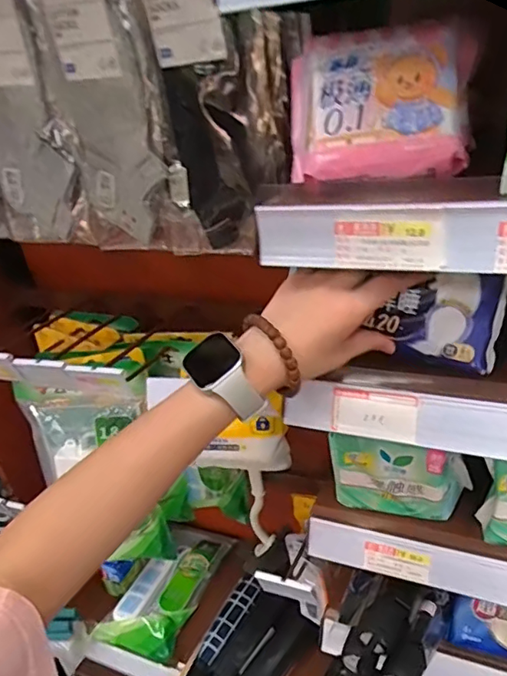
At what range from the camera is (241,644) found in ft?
2.960

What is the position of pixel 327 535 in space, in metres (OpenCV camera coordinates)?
(0.077, 0.208, 0.556)

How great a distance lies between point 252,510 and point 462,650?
1.124 feet

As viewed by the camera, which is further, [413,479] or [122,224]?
[122,224]

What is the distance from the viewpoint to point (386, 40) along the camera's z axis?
1.186 feet

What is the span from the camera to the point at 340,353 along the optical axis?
41.8 cm

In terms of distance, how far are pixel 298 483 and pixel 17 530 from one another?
22.27 inches

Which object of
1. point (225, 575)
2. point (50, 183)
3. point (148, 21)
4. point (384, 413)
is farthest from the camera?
point (225, 575)

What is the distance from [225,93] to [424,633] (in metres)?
0.558

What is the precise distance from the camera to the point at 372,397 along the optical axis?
433mm

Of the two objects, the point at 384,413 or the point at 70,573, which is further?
the point at 384,413

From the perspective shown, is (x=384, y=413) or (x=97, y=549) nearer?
(x=97, y=549)

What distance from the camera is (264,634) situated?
2.991ft

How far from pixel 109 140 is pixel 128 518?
362 millimetres

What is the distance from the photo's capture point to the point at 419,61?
0.355m

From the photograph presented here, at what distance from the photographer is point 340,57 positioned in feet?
1.217

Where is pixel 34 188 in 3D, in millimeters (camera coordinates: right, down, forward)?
(-229, -156, 606)

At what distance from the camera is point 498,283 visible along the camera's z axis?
1.318 feet

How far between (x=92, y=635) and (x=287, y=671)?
1.239 ft

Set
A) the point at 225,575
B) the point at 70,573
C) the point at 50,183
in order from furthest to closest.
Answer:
the point at 225,575 > the point at 50,183 > the point at 70,573

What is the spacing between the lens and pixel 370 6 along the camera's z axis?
513 mm

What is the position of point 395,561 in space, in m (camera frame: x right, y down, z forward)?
(0.139, 0.220, 0.513)

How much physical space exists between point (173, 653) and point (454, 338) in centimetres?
83.2
